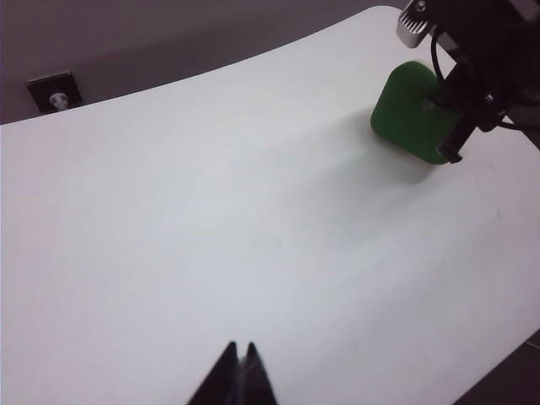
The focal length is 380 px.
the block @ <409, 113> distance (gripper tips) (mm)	376
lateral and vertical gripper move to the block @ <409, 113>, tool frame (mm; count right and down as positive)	(148, 36)
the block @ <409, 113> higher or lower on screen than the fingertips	higher
